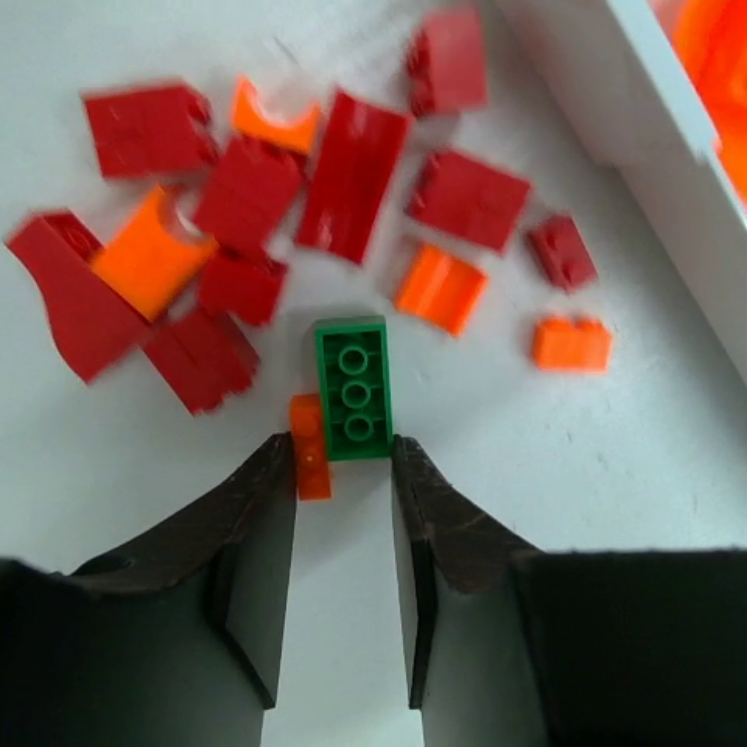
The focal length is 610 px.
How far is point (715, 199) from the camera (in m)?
0.101
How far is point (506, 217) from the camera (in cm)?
12.2
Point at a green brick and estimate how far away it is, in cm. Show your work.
Pixel: (352, 350)
Endpoints: (349, 320), (359, 458)
Apparent span = √((359 - 349)² + (458 - 320)²) = 138 px
True span ≈ 3.3 cm
Depth = focal length · true span / apparent span = 610 · 3.3 / 138 = 14.6 cm
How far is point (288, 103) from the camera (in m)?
0.127
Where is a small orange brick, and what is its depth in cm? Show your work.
Pixel: (148, 263)
Endpoints: (126, 227), (187, 280)
Apparent span = √((187 - 126)² + (280 - 227)²) = 81 px
True span ≈ 1.6 cm
Depth = focal length · true span / apparent span = 610 · 1.6 / 81 = 12.0 cm
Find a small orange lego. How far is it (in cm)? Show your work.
Pixel: (304, 408)
Endpoints: (303, 394), (316, 498)
Apparent span = √((316 - 303)² + (498 - 394)²) = 105 px
True span ≈ 2.5 cm
Depth = focal length · true span / apparent span = 610 · 2.5 / 105 = 14.5 cm
